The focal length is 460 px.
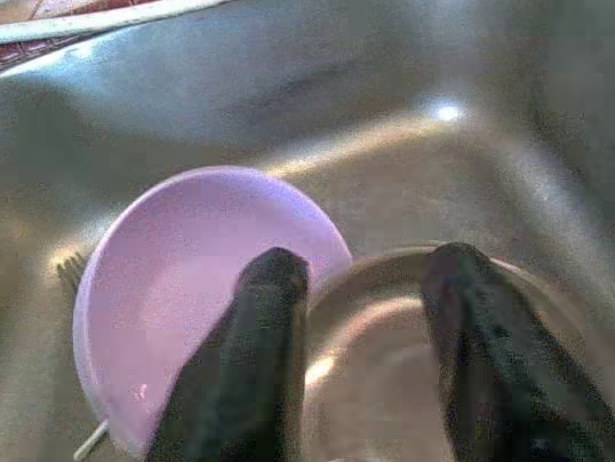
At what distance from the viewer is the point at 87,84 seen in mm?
294

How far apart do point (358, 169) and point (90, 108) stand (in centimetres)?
18.9

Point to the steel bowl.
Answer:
[421,398]

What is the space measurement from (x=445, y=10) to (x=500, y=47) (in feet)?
0.133

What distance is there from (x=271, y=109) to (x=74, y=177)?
15.1 centimetres

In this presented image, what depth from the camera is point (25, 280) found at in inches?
13.46

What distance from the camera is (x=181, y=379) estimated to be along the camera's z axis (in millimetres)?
63

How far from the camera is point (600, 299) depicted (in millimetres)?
232

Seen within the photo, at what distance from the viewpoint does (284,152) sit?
0.355 meters

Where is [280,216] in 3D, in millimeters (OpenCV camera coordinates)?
(-16, -9, 282)

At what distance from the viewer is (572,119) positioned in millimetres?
237

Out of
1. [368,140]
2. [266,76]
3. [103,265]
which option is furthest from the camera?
[368,140]

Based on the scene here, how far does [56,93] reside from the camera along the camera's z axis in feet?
0.971

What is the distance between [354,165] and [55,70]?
0.678 feet

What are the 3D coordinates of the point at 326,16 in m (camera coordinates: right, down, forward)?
(0.012, -0.132, 0.284)

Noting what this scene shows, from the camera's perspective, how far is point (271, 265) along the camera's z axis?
8.5 cm

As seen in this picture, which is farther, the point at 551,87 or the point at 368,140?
the point at 368,140

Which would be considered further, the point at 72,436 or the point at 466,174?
the point at 466,174
